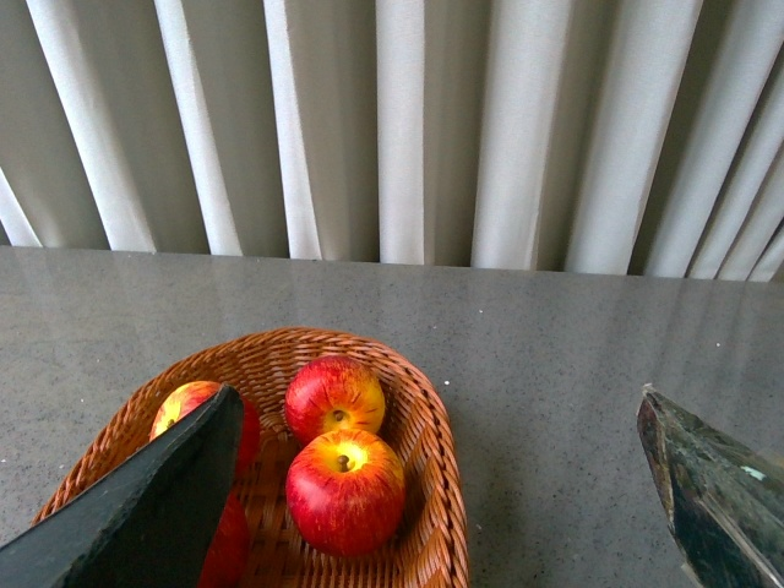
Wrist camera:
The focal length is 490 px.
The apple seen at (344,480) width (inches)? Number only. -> 2.7
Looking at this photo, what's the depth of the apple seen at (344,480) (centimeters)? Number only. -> 27.1
